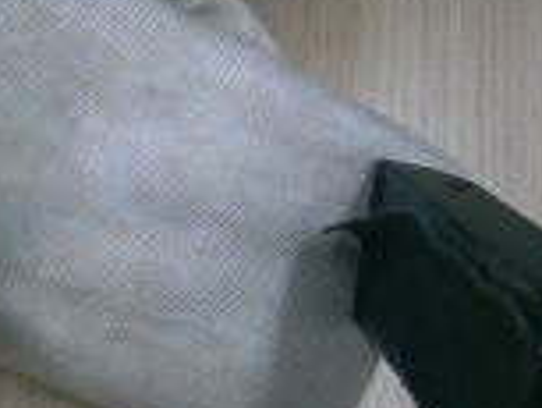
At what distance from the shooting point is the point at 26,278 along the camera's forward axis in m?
0.095

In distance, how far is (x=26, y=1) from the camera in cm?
9.0

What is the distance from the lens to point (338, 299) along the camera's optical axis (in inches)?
3.98

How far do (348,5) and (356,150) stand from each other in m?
0.050

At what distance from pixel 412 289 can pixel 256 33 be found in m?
0.043

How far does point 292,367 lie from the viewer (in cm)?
10.5

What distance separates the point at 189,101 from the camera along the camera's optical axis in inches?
3.79

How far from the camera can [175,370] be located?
0.102m

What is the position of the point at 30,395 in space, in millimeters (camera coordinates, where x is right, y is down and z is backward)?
(-36, 29, -111)

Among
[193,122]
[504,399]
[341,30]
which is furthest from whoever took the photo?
[341,30]

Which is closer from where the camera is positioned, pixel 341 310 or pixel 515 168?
pixel 341 310

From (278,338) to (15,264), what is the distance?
36 mm

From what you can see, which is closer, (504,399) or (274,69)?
(504,399)

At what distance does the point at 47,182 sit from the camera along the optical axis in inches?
3.68

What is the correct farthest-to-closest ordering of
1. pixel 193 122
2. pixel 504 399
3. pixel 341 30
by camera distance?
pixel 341 30 → pixel 193 122 → pixel 504 399

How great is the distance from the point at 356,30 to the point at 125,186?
60 mm

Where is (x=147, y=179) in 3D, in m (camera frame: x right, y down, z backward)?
(-0.016, -0.003, -0.096)

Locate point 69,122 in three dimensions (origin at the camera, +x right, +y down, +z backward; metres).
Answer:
(-0.025, -0.010, -0.093)

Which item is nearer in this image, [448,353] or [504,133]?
[448,353]

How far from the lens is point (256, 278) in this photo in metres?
0.102

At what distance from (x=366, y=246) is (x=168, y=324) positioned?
0.027m

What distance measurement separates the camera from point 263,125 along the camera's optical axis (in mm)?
99
